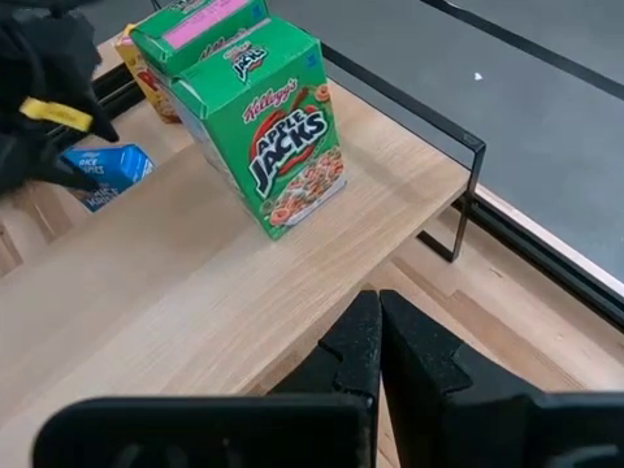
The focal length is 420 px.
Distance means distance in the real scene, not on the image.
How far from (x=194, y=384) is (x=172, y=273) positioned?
0.082m

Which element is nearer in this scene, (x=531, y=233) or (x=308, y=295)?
(x=308, y=295)

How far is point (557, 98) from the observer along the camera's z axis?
60.76 inches

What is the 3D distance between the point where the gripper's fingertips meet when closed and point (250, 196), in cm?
16.9

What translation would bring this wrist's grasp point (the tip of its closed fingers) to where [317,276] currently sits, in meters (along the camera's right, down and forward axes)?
(-0.014, 0.010, 0.179)

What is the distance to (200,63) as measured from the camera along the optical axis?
21.8 centimetres

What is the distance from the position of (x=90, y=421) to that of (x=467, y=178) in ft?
1.007

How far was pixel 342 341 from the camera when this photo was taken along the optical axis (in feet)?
0.245

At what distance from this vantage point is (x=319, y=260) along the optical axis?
0.961 ft

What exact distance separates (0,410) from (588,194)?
1.530 meters

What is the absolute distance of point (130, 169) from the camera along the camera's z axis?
0.414 m

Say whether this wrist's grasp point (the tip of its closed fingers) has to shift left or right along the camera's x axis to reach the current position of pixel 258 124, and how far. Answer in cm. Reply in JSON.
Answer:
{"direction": "left", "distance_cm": 4.7}

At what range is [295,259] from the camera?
29.7 centimetres

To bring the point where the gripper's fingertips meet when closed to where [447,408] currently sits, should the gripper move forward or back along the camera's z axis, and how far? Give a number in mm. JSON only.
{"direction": "back", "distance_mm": 53}

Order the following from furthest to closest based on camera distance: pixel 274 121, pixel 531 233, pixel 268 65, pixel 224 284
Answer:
pixel 531 233 > pixel 224 284 > pixel 274 121 > pixel 268 65

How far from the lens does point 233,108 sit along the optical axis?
0.701ft

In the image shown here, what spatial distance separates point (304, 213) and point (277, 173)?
0.177 feet

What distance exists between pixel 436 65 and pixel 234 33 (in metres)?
1.706

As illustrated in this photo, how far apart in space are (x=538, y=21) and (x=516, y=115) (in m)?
0.607

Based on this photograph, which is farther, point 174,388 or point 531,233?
point 531,233

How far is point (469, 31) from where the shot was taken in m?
1.832

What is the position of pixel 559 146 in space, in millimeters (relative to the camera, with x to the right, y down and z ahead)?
(877, -311, 1426)

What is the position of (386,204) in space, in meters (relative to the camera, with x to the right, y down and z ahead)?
(0.055, -0.021, 0.306)

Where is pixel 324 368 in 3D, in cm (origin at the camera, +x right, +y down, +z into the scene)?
(0.2, 2.1, 6.5)

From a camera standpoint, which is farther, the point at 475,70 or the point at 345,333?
the point at 475,70

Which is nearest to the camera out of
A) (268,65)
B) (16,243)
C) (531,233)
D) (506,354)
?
(268,65)

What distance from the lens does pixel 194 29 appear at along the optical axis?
0.242 m
